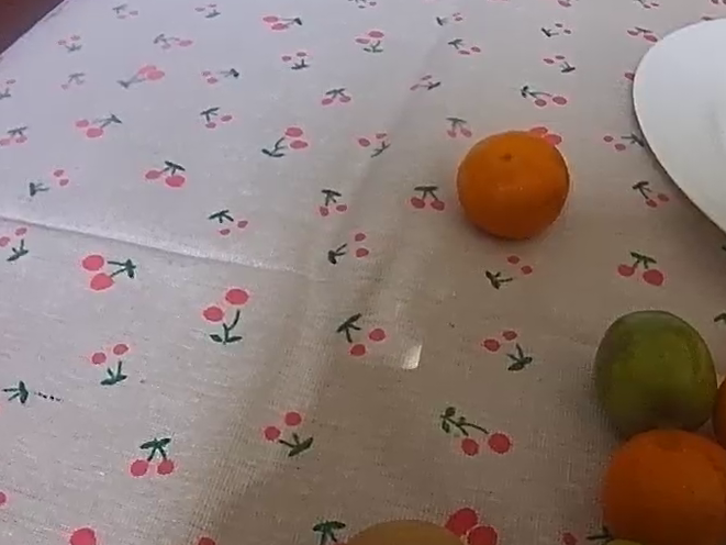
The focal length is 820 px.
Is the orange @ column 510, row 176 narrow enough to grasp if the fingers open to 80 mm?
yes

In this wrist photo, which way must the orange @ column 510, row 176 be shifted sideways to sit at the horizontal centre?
left

